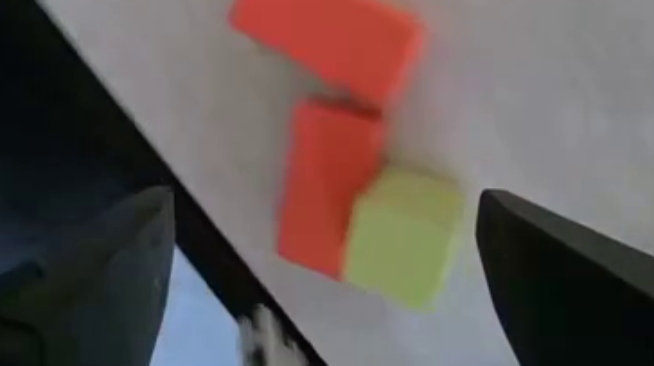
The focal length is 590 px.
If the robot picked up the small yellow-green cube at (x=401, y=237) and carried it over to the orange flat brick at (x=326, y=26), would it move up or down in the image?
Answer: up
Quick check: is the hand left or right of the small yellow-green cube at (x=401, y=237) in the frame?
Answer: left
